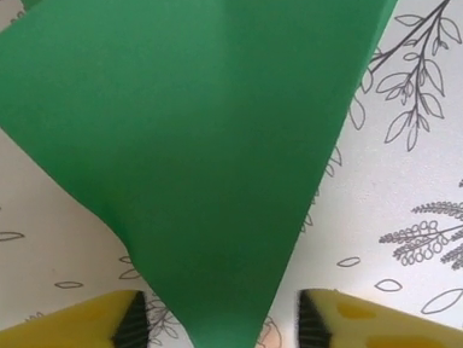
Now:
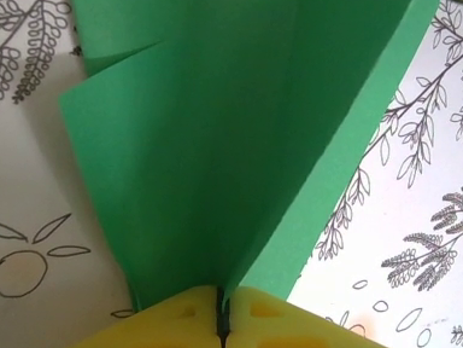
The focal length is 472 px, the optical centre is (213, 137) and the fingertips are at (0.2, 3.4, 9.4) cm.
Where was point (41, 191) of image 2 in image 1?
out of view
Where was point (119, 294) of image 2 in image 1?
[62, 267]
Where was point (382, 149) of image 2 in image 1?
[353, 111]
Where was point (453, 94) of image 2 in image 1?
out of view
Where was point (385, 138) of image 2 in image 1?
[354, 99]
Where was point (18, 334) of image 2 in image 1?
out of view
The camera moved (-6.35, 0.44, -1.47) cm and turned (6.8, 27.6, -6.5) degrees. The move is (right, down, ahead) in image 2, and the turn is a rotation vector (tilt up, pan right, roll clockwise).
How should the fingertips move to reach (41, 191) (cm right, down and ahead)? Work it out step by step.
Match in image 1: out of view, so can't triangulate
Depth by eye ≈ 7.6 cm
Right of the camera = (x − centre x) × depth ÷ focal length = (41 − 213) × 7.6 ÷ 472 = -2.8 cm
Down from the camera = (y − centre y) × depth ÷ focal length = (191 − 137) × 7.6 ÷ 472 = 0.9 cm
From the fingertips = (right, down, depth) − fingertips = (-2.8, 0.9, 7.6) − (0.2, 3.4, 9.4) = (-3.0, -2.5, -1.8) cm
Would closing now pinch that exact spot? no
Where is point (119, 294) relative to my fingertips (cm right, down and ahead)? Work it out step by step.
Match in image 1: (62, 267)
Lens distortion: small
Corrected for the turn = (62, 267) rotated by (-6.8, -27.6, 6.5) degrees = (-311, 351)
Shift in x = -311 − 119 = -430 px
Pixels from centre = -311 − 213 = -524 px
Depth = (focal length × move right − pixels from centre × move ahead) ÷ shift = (472 × (-6.35) − (-524) × (-1.47)) ÷ (-430) = (-2997.2 − 770.28) ÷ (-430) = -3767.48 ÷ (-430) = 8.8 cm
Right of the camera = (x − centre x) × depth ÷ focal length = (119 − 213) × 8.8 ÷ 472 = -1.8 cm
Down from the camera = (y − centre y) × depth ÷ focal length = (294 − 137) × 8.8 ÷ 472 = 2.9 cm
From the fingertips = (right, down, depth) − fingertips = (-1.8, 2.9, 8.8) − (0.2, 3.4, 9.4) = (-2.0, -0.5, -0.6) cm
Would closing now pinch that exact spot? yes
